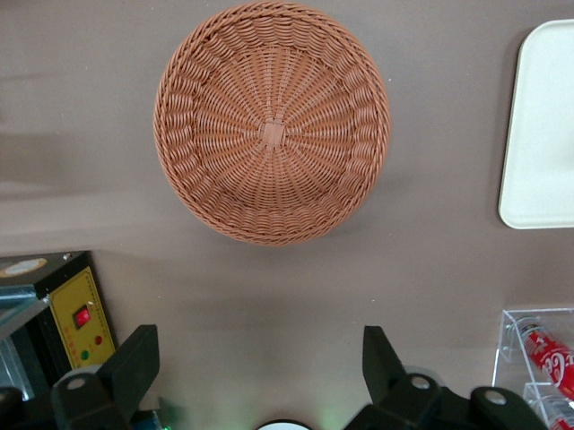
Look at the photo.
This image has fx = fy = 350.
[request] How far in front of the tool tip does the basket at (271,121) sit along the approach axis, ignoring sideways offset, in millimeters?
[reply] 332
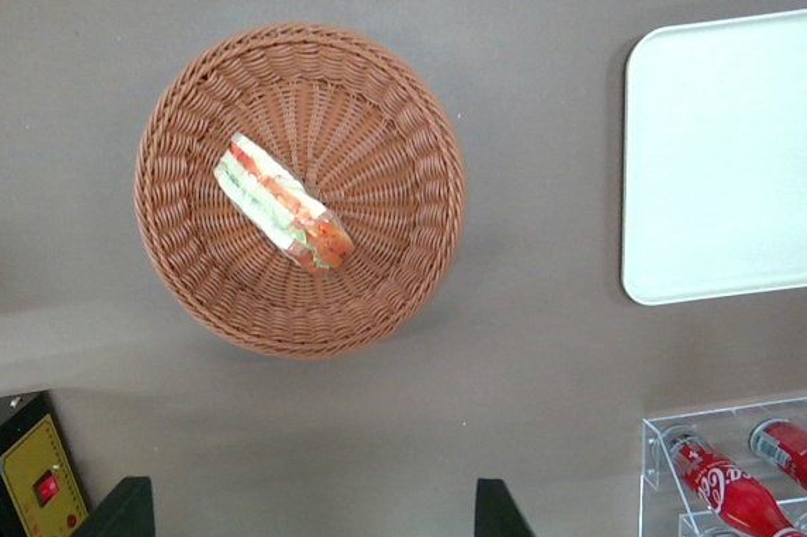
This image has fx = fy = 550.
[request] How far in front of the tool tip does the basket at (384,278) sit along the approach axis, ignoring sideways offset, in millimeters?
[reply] 394
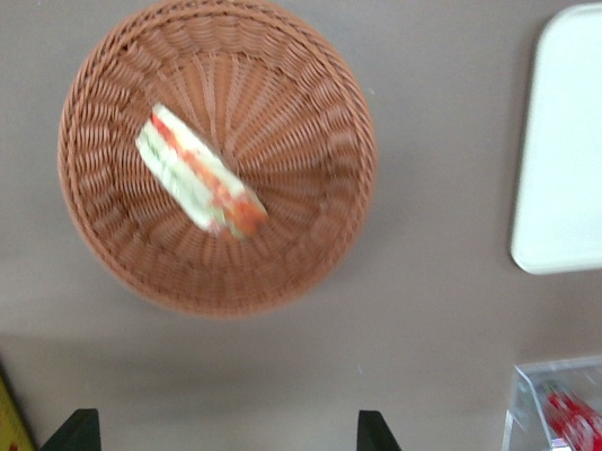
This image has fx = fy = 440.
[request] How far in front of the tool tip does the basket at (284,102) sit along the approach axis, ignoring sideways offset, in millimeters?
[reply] 295
